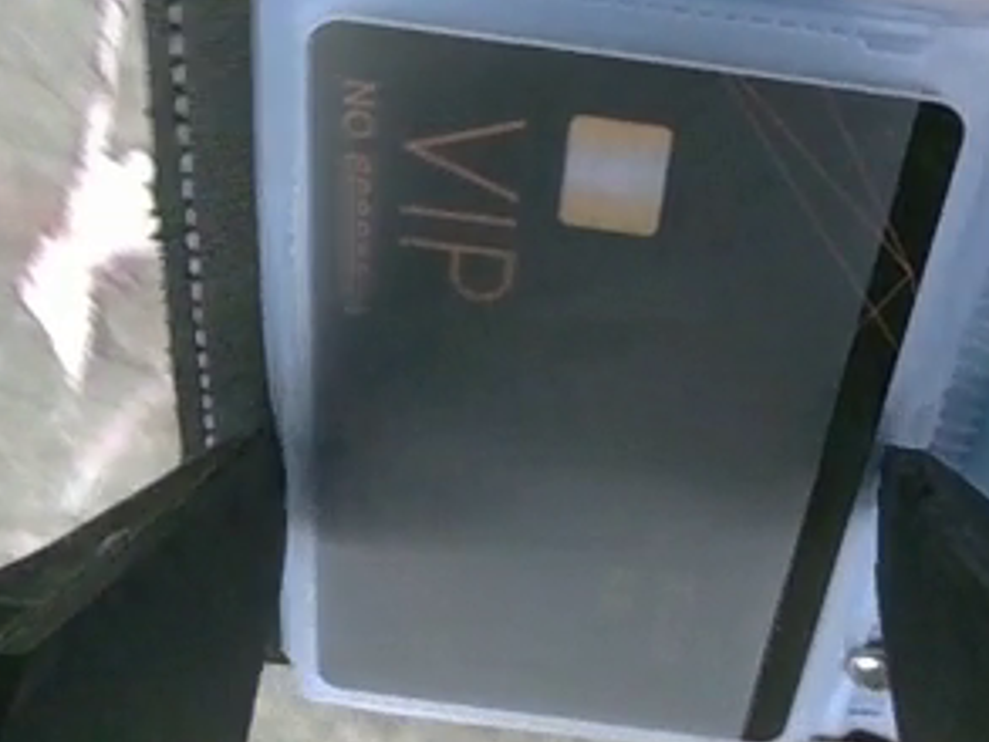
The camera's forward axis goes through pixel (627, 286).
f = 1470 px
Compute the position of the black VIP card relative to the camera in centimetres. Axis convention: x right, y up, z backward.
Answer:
(-0.1, 0.5, -13.1)
